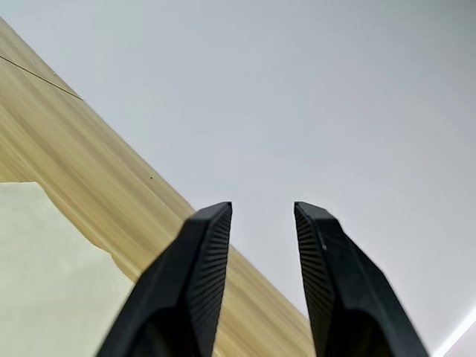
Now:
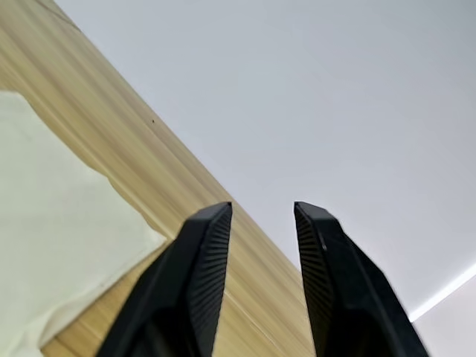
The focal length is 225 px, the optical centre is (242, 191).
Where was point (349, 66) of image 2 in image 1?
[329, 115]
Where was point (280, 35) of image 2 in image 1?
[264, 93]
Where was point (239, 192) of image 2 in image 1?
[237, 238]
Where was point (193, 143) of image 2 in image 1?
[190, 194]
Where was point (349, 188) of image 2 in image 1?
[345, 227]
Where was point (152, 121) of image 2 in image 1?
[151, 178]
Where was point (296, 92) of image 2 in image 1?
[283, 141]
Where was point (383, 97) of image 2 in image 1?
[365, 140]
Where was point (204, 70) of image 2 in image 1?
[197, 128]
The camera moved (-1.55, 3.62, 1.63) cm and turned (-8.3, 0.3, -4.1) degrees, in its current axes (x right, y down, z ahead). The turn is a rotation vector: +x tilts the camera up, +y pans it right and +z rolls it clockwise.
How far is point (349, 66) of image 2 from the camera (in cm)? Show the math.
Match in image 1: (329, 115)
Lens distortion: small
Without the rotation = (329, 115) rotated by (8.3, -0.3, 4.1) degrees = (340, 84)
Parallax in y = 84 - 66 = 18 px
Pixels from centre = 84 - 191 = -107 px
Depth = (focal length * move down - pixels from centre * move ahead) / parallax = (225 * 3.62 - (-107) * 1.63) / 18 = (814.5 - (-174.41)) / 18 = 988.91 / 18 = 54.9 cm
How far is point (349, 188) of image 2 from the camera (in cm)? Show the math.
Match in image 1: (345, 227)
Lens distortion: small
Without the rotation = (345, 227) rotated by (8.3, -0.3, 4.1) degrees = (340, 201)
Parallax in y = 201 - 188 = 13 px
Pixels from centre = 201 - 191 = 10 px
Depth = (focal length * move down - pixels from centre * move ahead) / parallax = (225 * 3.62 - 10 * 1.63) / 13 = (814.5 - 16.3) / 13 = 798.2 / 13 = 61.4 cm
